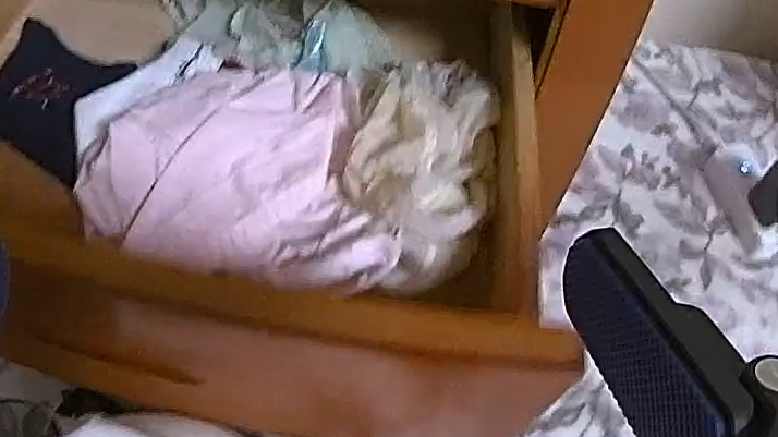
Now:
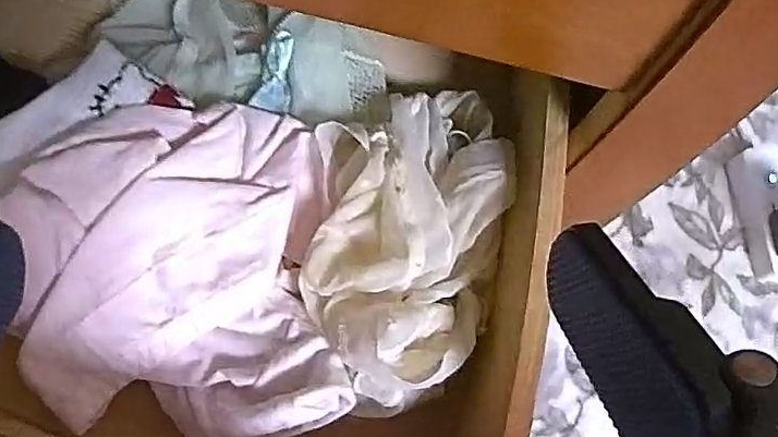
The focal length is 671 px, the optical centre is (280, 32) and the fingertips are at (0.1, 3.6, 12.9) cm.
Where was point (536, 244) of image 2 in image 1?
[519, 142]
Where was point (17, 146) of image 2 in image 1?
[119, 105]
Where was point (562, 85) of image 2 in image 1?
[518, 14]
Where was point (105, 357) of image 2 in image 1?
[194, 246]
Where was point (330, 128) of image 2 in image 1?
[357, 71]
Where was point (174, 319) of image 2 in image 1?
[249, 213]
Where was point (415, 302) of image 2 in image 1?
[435, 175]
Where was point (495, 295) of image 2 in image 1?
[498, 186]
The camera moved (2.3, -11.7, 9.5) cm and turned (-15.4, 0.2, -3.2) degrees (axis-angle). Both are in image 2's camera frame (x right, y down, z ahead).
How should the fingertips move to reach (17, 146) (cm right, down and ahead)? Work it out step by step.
In image 1: (119, 105)
Lens distortion: large, but it mostly cancels out here
Corrected for the turn = (119, 105) rotated by (15.4, -0.2, 3.2) degrees = (116, -86)
Shift in y = -86 − 146 = -232 px
Pixels from centre = -86 − 32 = -118 px
Depth = (focal length × move down − pixels from centre × move ahead) ÷ shift = (671 × (-11.7) − (-118) × 9.5) ÷ (-232) = (-7850.7 − (-1121)) ÷ (-232) = -6729.7 ÷ (-232) = 29.0 cm
Right of the camera ≈ -12.1 cm
Down from the camera ≈ 5.3 cm
From the fingertips = (right, down, depth) − fingertips = (-12.1, 5.3, 29.0) − (0.1, 3.6, 12.9) = (-12.2, 1.7, 16.1) cm
Is that point where the fingertips would close? no
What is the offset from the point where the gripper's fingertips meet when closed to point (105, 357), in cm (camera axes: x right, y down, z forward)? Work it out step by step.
In image 1: (194, 246)
Lens distortion: too large to triangulate
Depth by eye ≈ 24.6 cm
Right of the camera ≈ -7.2 cm
Down from the camera ≈ 13.4 cm
From the fingertips = (right, down, depth) − fingertips = (-7.2, 13.4, 24.6) − (0.1, 3.6, 12.9) = (-7.3, 9.8, 11.7) cm
Is that point where the fingertips would close? no
